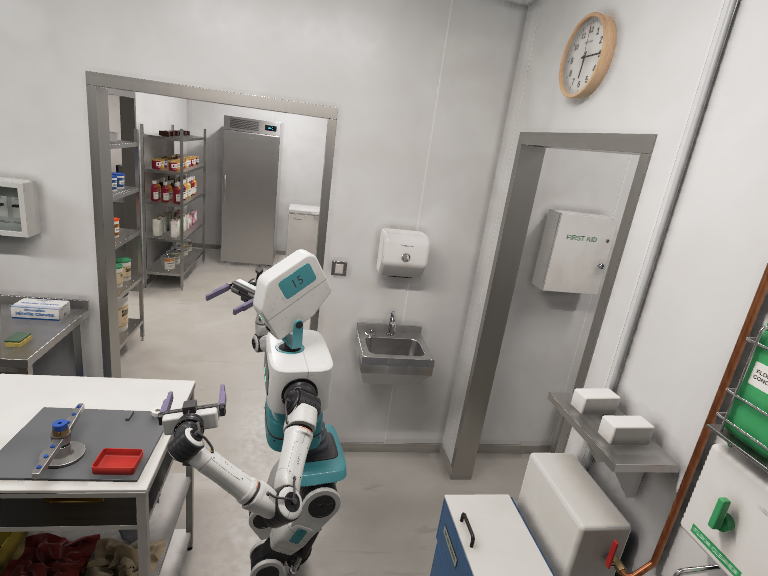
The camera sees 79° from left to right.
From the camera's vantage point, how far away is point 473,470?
3.046 meters

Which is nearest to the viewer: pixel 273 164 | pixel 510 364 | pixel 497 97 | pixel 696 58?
pixel 696 58

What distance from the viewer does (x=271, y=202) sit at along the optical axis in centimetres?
644.0

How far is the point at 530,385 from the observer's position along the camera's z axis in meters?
3.124

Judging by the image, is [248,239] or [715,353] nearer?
[715,353]

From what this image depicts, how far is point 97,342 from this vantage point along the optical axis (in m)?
2.591

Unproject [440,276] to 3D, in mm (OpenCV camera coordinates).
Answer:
(337, -69, 2774)

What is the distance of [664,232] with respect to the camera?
1.358 meters

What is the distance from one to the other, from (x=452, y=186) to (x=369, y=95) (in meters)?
0.659

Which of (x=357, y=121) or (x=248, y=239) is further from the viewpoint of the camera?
(x=248, y=239)

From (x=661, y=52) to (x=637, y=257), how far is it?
633mm

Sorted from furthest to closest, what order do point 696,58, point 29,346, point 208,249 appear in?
point 208,249 → point 29,346 → point 696,58

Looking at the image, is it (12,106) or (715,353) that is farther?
(12,106)

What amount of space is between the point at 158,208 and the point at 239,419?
3.551 m

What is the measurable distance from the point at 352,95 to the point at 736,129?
170.7 centimetres

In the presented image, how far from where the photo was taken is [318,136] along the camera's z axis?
702.0 centimetres

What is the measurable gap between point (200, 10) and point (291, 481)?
6.954 ft

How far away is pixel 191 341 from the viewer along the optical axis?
4.253 meters

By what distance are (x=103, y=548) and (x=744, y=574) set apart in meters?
1.946

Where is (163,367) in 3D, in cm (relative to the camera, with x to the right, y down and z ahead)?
(-178.2, 64.3, 376.2)

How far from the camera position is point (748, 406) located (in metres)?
0.955

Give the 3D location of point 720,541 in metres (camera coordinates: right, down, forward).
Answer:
(0.734, 0.553, 1.015)

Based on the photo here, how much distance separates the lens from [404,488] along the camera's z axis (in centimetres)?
280.5
